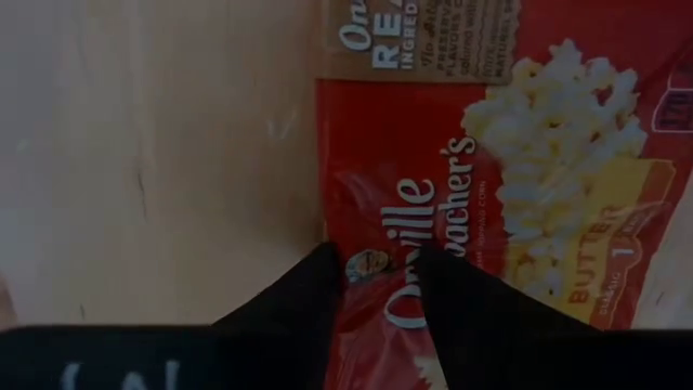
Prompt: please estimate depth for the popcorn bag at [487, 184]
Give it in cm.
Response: 9.5 cm.

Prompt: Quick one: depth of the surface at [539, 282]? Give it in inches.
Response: 4.2 in.

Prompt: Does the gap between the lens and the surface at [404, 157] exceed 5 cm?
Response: Yes.

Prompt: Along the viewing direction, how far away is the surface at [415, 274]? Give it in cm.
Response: 10.2 cm.

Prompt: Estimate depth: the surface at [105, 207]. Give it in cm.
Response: 9.4 cm.

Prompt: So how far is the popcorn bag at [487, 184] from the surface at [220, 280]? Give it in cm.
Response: 8.4 cm.

